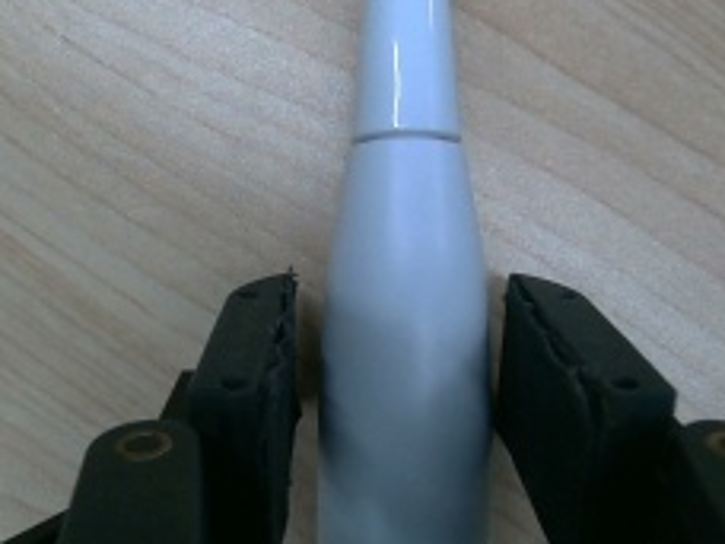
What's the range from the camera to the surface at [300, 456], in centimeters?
Roughly 9.6 cm
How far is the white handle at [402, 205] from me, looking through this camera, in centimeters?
Roughly 8.1 cm
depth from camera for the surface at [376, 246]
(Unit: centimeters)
Roughly 8.1 cm
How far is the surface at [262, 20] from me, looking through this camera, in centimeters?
Roughly 11.2 cm
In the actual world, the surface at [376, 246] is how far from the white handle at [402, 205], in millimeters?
Roughly 6 mm
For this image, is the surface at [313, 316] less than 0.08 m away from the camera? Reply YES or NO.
NO
